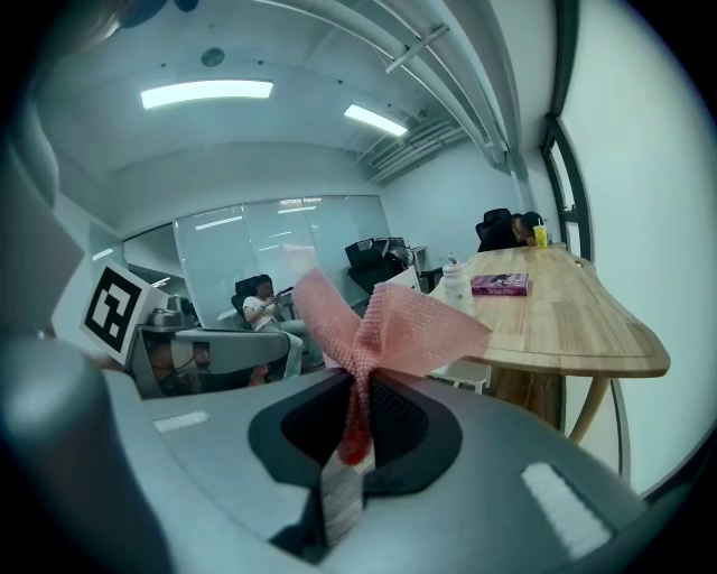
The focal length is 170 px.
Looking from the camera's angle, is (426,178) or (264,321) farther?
(426,178)

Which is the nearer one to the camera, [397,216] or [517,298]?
[517,298]

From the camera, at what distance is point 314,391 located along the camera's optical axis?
70 millimetres

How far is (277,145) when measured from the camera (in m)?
2.516

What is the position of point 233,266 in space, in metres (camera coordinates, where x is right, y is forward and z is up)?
(-1.938, 2.198, 0.265)

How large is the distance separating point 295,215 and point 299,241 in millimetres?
503

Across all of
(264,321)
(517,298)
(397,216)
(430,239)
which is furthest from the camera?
(397,216)

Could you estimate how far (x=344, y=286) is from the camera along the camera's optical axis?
11.288 feet

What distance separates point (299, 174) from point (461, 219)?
11.178ft

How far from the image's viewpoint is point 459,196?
2.958 meters

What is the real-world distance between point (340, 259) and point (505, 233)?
2845 millimetres

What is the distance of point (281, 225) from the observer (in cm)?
272.2

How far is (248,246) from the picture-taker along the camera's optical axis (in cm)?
235.1

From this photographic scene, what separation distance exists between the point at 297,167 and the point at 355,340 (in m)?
3.795

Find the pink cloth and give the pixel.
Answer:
(387, 320)

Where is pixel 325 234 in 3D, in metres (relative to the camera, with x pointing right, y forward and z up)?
(-0.712, 3.268, 0.982)

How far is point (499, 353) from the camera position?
0.276 metres

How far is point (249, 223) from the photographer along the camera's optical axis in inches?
93.15
